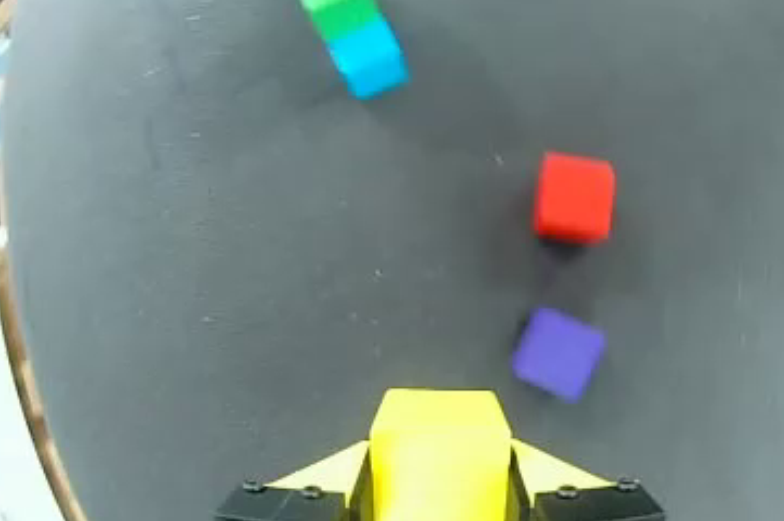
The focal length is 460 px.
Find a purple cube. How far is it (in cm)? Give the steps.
Position in the image: (559, 350)
Opposite edges: (541, 386), (574, 320)
Apparent size = √((574 − 541)² + (386 − 320)²) = 74 px
Physical size ≈ 3.1 cm
Distance = focal length × physical size ÷ apparent size = 460 × 3.1 ÷ 74 = 19.3 cm
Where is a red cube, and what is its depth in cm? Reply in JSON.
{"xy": [574, 209], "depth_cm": 19.2}
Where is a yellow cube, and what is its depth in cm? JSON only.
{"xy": [439, 443], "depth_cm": 9.3}
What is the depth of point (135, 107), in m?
0.249
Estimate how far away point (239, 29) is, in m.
0.246
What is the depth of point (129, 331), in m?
0.235
